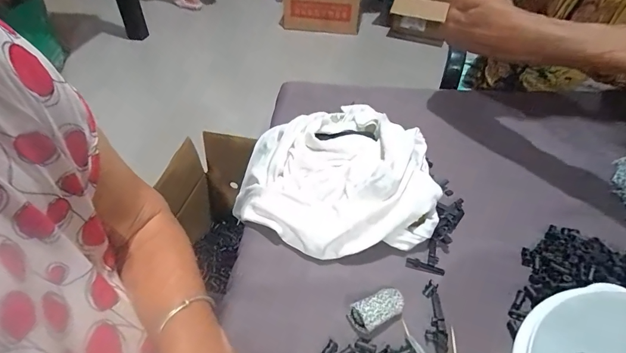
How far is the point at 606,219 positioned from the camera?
1.233ft

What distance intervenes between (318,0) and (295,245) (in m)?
1.847

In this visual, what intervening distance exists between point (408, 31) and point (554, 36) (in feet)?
5.378

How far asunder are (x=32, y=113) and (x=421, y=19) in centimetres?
187.0

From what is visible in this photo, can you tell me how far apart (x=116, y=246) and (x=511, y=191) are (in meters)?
0.399

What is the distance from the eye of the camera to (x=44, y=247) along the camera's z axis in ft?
0.699

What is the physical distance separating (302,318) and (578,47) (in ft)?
1.222

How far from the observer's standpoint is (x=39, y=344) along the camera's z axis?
198 mm

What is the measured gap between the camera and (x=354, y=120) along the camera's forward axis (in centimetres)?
47.2

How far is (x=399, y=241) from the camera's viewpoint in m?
0.355

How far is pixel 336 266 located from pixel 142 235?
7.03 inches

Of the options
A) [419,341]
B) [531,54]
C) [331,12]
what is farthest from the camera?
[331,12]

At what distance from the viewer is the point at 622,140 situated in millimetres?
473

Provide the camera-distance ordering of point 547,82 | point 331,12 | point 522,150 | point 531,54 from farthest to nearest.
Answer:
point 331,12, point 547,82, point 522,150, point 531,54

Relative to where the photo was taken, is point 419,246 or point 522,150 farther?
point 522,150

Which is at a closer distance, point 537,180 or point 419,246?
point 419,246

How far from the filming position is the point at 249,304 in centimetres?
32.2

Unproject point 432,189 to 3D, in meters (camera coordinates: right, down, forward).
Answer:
(0.117, 0.013, 0.359)

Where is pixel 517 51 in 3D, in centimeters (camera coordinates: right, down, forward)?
(23.0, -14.0, 41.1)

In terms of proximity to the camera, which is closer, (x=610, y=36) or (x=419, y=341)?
(x=419, y=341)

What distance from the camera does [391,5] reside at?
1.909 metres

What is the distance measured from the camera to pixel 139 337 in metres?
0.273

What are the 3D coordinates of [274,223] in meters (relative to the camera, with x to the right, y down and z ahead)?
(-0.038, 0.047, 0.365)
